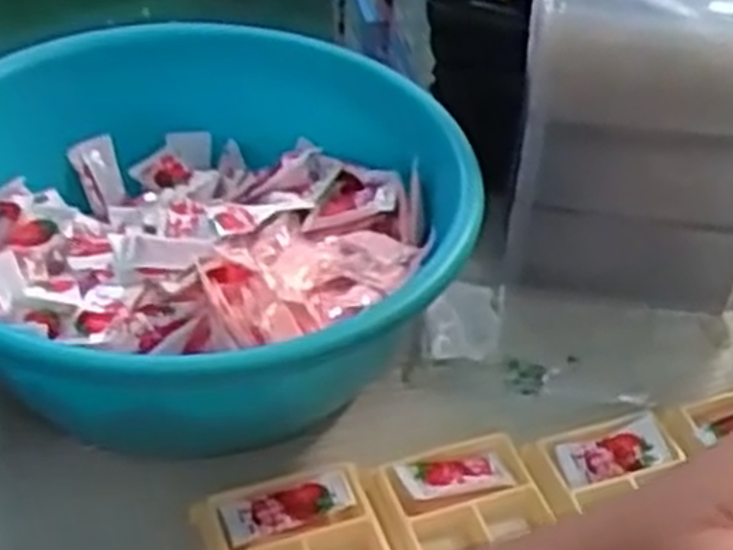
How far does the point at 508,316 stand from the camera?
641 mm

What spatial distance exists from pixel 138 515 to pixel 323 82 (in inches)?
10.16

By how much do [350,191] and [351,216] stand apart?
29 mm

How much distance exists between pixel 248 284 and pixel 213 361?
0.273ft

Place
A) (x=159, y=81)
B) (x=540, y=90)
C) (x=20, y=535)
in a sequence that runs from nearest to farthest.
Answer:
(x=20, y=535) → (x=540, y=90) → (x=159, y=81)

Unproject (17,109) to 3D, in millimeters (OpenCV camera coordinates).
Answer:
(-188, -90, 621)

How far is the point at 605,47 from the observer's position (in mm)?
539

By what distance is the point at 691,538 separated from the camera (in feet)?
0.600

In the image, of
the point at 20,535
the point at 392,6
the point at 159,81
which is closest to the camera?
the point at 20,535

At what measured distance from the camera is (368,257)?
0.556 m

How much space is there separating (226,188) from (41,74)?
114 mm

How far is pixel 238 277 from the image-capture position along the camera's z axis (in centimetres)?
52.6

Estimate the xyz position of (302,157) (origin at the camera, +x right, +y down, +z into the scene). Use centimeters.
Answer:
(-3.6, -6.6, 62.7)

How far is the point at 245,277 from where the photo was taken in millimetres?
525

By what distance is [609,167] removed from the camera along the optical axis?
0.575 m

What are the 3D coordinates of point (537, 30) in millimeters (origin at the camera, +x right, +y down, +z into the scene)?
(85, -122, 549)

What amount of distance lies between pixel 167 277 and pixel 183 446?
79 mm

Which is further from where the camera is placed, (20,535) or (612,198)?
(612,198)

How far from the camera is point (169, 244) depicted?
0.554 meters

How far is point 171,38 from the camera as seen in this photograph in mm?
622

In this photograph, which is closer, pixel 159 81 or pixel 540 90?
pixel 540 90

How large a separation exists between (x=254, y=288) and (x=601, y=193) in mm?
194
